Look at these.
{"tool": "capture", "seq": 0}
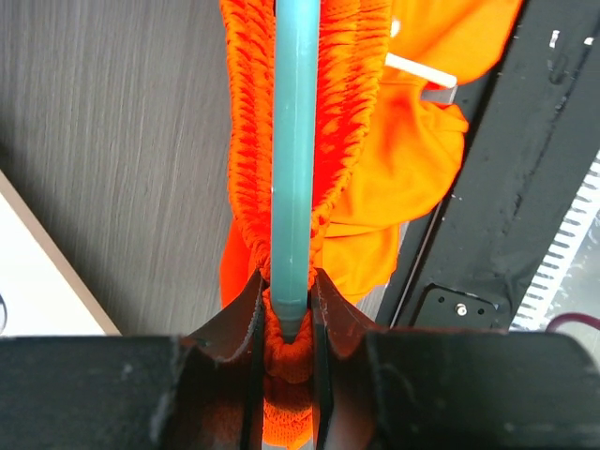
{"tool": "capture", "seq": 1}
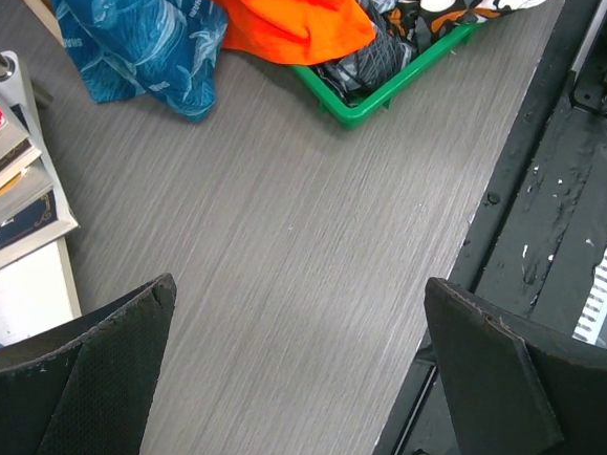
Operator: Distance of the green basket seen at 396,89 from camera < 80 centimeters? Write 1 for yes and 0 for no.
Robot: 1
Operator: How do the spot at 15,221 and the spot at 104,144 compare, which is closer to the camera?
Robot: the spot at 15,221
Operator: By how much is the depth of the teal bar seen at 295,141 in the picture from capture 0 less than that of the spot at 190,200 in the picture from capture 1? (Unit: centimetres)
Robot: 38.2 centimeters
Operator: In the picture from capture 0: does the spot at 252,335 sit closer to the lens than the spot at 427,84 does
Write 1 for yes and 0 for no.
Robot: 1
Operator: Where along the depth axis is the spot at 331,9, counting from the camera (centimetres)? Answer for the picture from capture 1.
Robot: 39.8 centimeters
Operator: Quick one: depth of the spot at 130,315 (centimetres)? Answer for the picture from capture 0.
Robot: 38.2 centimeters
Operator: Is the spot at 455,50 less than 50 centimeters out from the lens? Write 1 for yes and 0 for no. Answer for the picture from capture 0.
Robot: 1
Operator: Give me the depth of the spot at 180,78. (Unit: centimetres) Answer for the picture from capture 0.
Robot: 32.2 centimeters
